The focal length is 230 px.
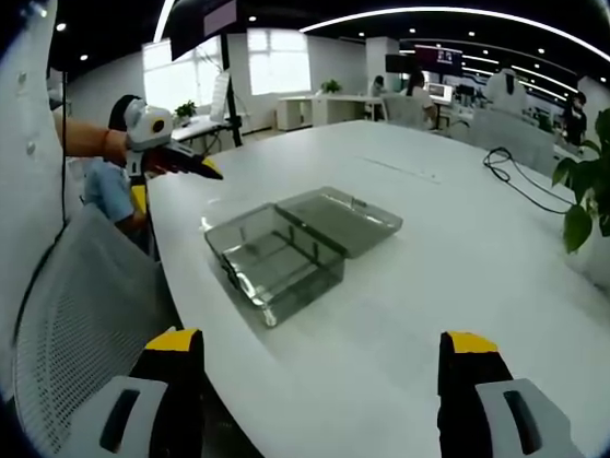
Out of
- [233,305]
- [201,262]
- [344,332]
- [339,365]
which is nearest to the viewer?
[339,365]

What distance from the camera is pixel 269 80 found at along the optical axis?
4.503 m

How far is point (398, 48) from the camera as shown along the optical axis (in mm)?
4176

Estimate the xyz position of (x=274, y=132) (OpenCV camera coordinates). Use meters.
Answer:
(-0.663, -2.045, 4.613)

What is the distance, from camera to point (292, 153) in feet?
2.391

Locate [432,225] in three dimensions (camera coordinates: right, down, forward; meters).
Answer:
(0.214, -0.006, 0.348)

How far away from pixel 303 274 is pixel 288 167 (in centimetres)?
40.7

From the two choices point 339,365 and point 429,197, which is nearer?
point 339,365

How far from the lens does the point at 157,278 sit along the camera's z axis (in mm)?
301

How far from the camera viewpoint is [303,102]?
4417 millimetres

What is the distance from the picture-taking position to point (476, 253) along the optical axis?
28.1 cm

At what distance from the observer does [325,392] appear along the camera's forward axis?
165 millimetres

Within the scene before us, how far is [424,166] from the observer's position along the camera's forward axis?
575 mm

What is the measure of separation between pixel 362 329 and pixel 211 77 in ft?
17.473

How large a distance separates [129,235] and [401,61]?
397.5 centimetres

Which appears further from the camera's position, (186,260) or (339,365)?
(186,260)

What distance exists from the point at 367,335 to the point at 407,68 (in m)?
3.893

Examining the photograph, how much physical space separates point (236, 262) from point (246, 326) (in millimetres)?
108

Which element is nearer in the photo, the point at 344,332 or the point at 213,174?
the point at 344,332

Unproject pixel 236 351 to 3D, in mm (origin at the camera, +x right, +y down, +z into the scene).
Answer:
(-71, 123, 205)

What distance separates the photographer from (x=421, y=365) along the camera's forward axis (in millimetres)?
170

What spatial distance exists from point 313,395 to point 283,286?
136 millimetres

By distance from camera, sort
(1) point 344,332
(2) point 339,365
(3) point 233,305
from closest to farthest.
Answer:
1. (2) point 339,365
2. (1) point 344,332
3. (3) point 233,305
